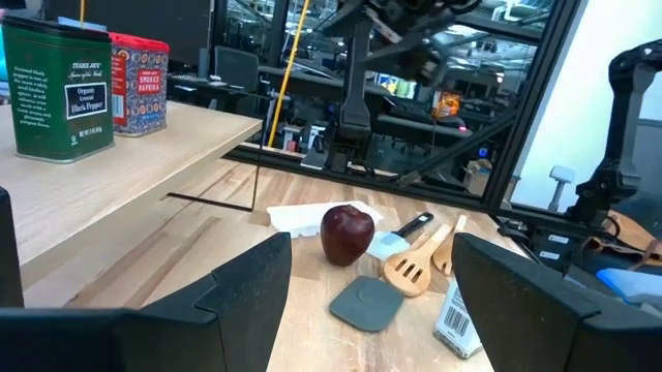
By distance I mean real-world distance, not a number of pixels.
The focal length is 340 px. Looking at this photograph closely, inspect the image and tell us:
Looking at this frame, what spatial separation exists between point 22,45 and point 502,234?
0.733 m

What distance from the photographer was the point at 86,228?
171 mm

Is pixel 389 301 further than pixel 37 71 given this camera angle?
Yes

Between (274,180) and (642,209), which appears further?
(642,209)

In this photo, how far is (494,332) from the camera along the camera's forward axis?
8.1 centimetres

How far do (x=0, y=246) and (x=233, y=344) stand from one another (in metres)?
0.120

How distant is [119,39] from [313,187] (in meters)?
0.476

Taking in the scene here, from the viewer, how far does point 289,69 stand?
3.728 ft

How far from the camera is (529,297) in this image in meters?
0.068

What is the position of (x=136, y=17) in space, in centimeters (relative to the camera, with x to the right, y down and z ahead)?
(-178.8, -156.3, 299.6)

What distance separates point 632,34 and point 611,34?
11.3 cm

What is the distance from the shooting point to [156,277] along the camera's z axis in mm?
373

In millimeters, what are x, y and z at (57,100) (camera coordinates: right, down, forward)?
(-174, -56, 208)

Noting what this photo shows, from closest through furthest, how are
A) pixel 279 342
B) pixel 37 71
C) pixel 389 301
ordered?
pixel 37 71 < pixel 279 342 < pixel 389 301

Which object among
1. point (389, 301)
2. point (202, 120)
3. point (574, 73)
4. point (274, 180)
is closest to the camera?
point (389, 301)

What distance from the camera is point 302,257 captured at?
0.461m

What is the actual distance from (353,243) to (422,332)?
0.131 meters

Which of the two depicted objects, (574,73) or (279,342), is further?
(574,73)

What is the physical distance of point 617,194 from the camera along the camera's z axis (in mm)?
755

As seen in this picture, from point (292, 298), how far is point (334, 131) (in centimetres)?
43.2

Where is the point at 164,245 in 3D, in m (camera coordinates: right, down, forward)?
(-0.218, 0.072, 0.431)

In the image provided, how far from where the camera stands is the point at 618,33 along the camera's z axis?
2.308 meters

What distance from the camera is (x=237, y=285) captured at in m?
0.068
